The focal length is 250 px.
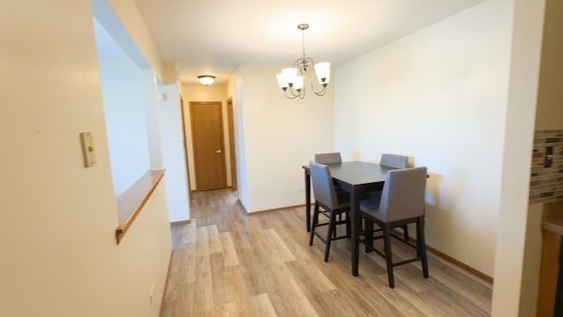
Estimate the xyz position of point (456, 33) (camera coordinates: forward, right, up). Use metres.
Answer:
(2.38, 1.64, 1.18)

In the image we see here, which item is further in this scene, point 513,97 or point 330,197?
point 330,197

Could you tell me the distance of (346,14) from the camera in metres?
2.29

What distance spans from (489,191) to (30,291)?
289 cm

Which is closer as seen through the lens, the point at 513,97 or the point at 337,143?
the point at 513,97

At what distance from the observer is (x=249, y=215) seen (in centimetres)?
419

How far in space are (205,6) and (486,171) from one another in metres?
2.78

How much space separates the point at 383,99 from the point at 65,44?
10.8 feet

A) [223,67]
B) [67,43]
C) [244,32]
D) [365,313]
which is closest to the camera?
[67,43]

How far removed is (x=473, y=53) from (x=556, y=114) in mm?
1442

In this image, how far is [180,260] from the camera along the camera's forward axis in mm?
2850

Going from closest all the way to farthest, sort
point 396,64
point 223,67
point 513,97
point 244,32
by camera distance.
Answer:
point 513,97, point 244,32, point 396,64, point 223,67

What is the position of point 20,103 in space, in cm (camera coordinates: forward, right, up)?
(55, -57, 12)

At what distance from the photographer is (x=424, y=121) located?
9.14ft

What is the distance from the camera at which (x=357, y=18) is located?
2400mm

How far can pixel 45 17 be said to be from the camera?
682 millimetres

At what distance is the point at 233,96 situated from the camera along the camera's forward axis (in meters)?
4.68

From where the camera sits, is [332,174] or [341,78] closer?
[332,174]

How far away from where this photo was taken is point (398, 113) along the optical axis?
10.3ft

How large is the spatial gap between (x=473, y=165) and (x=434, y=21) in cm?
145

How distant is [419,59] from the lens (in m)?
2.79

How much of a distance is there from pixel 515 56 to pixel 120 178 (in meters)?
3.84

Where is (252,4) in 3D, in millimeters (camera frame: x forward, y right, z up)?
(2068, -233, 1250)
